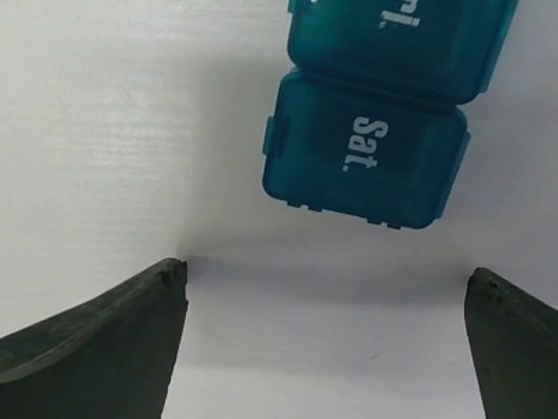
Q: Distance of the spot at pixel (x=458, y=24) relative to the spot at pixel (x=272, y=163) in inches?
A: 1.8 in
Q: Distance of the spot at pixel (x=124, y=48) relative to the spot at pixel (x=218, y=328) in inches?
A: 3.3 in
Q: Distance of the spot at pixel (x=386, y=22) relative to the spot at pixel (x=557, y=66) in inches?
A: 1.9 in
